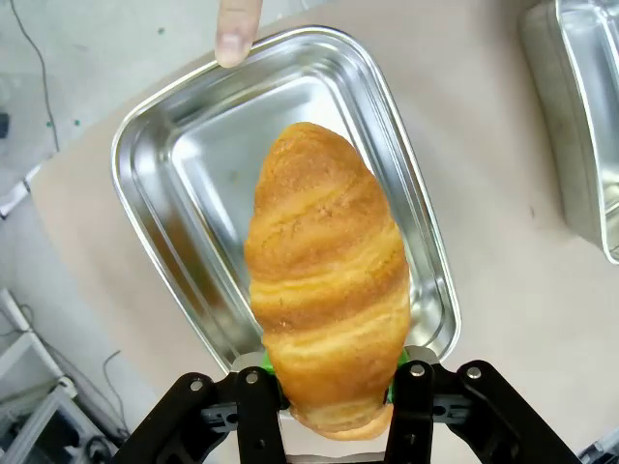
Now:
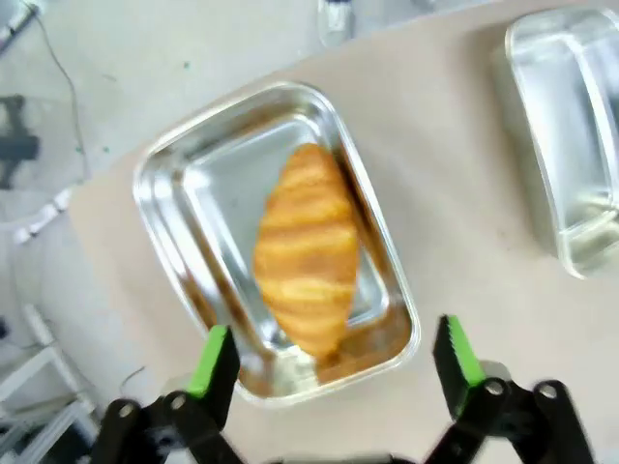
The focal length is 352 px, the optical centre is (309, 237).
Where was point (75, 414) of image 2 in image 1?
[59, 399]
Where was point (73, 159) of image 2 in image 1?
[43, 135]
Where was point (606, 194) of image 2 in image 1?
out of view
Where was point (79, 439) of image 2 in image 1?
[65, 425]
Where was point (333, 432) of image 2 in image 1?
hidden
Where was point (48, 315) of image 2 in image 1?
[25, 299]
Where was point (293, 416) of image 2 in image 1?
hidden
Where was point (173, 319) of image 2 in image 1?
[160, 314]
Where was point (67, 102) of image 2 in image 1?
[36, 76]
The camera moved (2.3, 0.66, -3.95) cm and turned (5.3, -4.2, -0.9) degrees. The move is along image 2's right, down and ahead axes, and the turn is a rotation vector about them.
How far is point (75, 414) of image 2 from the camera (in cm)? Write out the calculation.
Match in image 1: (59, 399)
Lens distortion: too large to triangulate
Estimated depth ≈ 122.4 cm
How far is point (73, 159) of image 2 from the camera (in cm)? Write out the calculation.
Match in image 1: (43, 135)
Lens distortion: too large to triangulate
Estimated depth ≈ 115.1 cm
